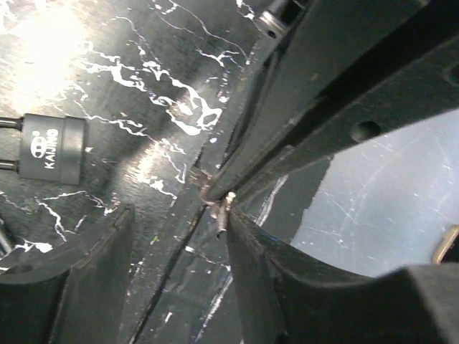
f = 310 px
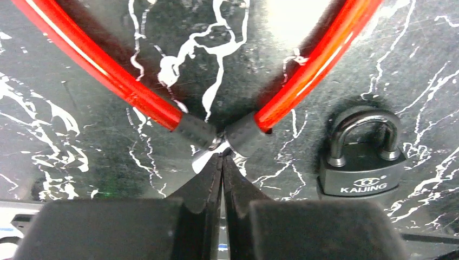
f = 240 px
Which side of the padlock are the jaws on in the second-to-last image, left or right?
right

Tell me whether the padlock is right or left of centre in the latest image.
right

